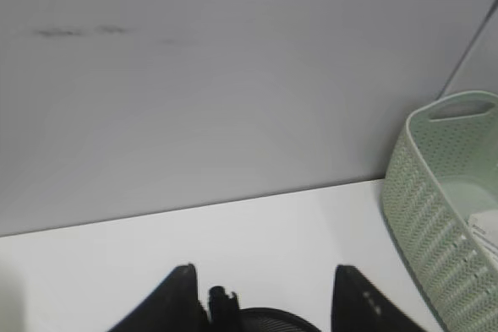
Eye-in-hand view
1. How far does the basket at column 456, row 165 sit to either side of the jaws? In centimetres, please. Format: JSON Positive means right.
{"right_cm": 18.4}
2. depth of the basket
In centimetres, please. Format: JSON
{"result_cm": 39.3}
